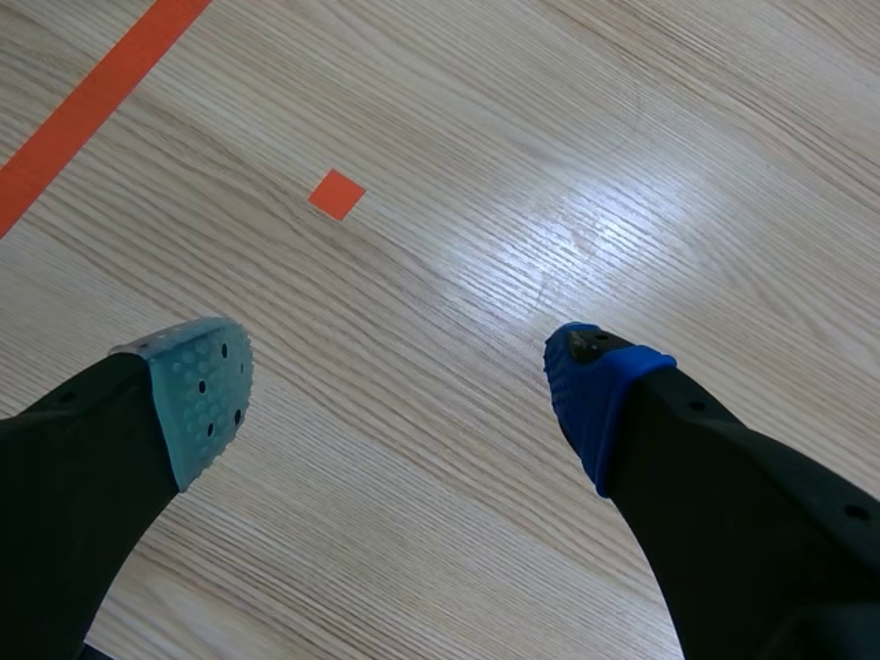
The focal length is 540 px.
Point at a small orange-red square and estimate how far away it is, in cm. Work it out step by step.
Pixel: (337, 193)
Endpoints: (321, 183), (353, 207)
Size in pixels = √((353 - 321)² + (207 - 183)²) = 40 px
True size ≈ 1.9 cm
Depth = focal length × true size / size in pixels = 540 × 1.9 / 40 = 25.6 cm
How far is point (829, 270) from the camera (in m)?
0.294
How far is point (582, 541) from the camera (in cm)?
24.9
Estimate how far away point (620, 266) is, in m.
0.273
